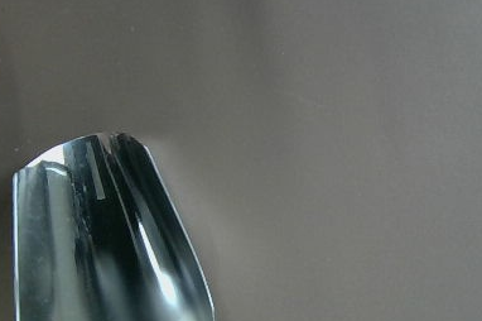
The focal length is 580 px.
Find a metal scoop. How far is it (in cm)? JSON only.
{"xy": [115, 311], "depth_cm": 29.6}
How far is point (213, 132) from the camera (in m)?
0.312
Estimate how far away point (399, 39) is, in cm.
30.8
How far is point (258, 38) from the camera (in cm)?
30.7
